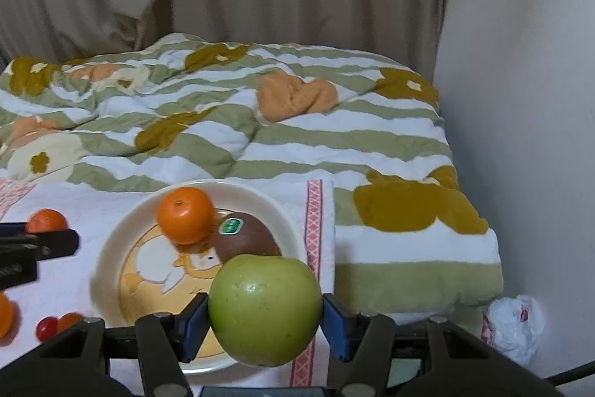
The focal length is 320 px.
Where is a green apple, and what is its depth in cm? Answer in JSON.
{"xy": [265, 301], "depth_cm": 11.5}
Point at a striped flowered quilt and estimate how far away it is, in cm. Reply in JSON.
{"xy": [181, 109], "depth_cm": 82.9}
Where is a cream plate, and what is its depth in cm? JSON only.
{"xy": [141, 276], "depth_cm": 30.0}
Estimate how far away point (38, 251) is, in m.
0.131
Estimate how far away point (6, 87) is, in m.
0.869
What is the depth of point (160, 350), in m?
0.077
